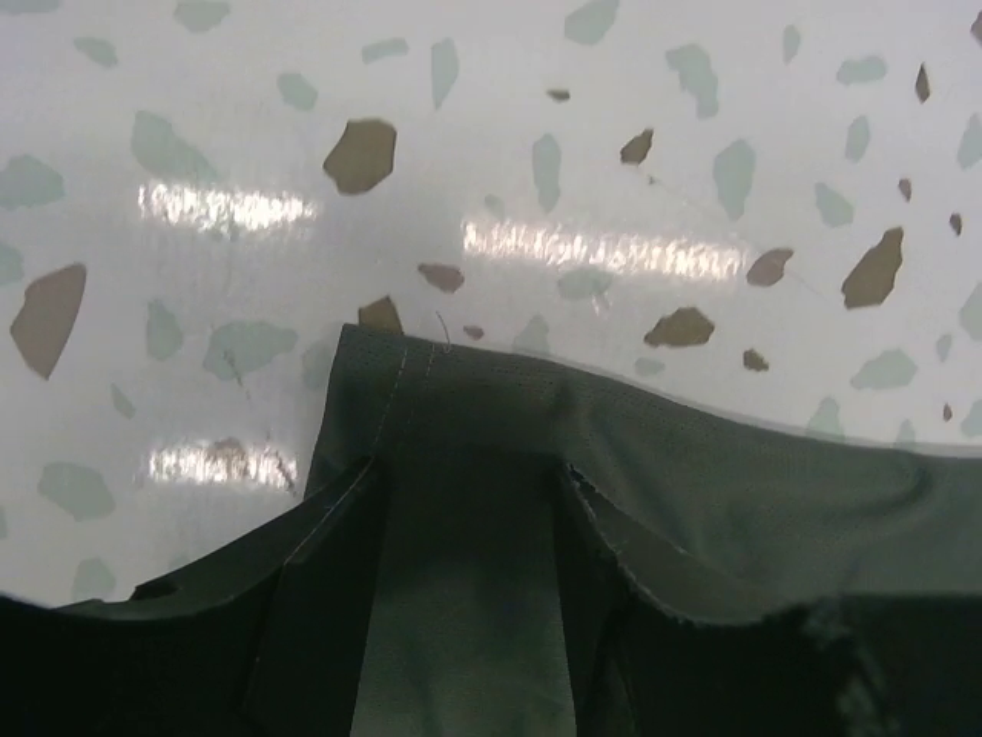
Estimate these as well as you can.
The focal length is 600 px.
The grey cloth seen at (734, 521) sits 7.8 cm from the gripper's fingertips.
